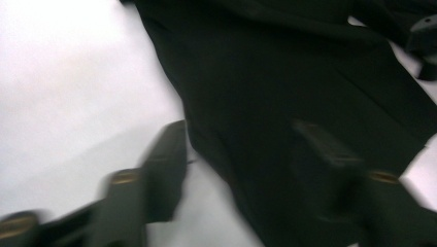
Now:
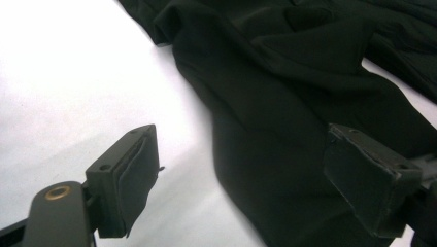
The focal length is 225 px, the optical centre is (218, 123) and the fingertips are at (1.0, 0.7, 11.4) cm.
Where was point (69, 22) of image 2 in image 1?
out of view
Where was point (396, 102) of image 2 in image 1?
[386, 59]
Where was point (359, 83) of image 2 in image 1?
[347, 35]
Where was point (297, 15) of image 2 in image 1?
out of view
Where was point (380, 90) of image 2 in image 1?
[371, 44]
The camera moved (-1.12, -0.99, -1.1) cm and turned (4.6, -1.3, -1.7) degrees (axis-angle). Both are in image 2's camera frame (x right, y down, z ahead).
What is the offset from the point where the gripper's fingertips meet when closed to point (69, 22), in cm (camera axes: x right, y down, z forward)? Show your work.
In image 1: out of view, so can't triangulate
Depth by eye ≈ 16.9 cm
Right of the camera ≈ -11.4 cm
Down from the camera ≈ -7.8 cm
From the fingertips = (right, down, depth) - fingertips = (-11.4, -7.8, 16.9) - (1.0, 0.7, 11.4) = (-12.4, -8.5, 5.5) cm
Would closing now pinch that exact spot? no
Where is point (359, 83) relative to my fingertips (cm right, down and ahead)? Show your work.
In image 1: (347, 35)
Lens distortion: too large to triangulate
Depth by eye ≈ 18.3 cm
Right of the camera = (x - centre x) × depth / focal length = (359 - 218) × 18.3 / 225 = 11.5 cm
Down from the camera = (y - centre y) × depth / focal length = (83 - 123) × 18.3 / 225 = -3.3 cm
From the fingertips = (right, down, depth) - fingertips = (11.5, -3.3, 18.3) - (1.0, 0.7, 11.4) = (10.5, -4.0, 6.9) cm
Would closing now pinch that exact spot? no
